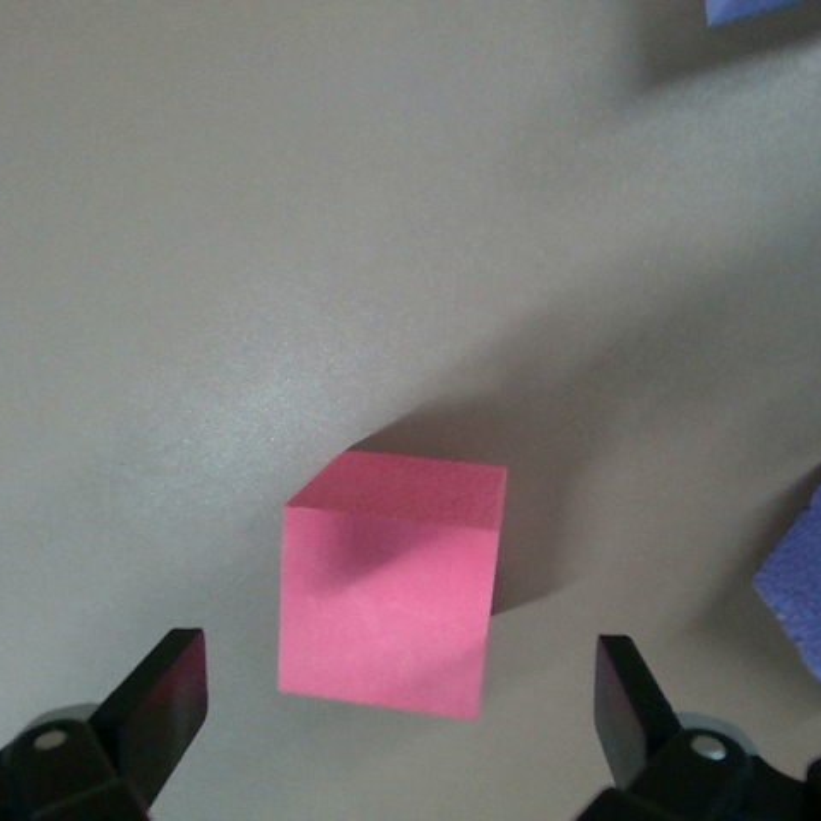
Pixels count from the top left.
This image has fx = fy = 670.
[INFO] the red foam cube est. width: 2.3 in
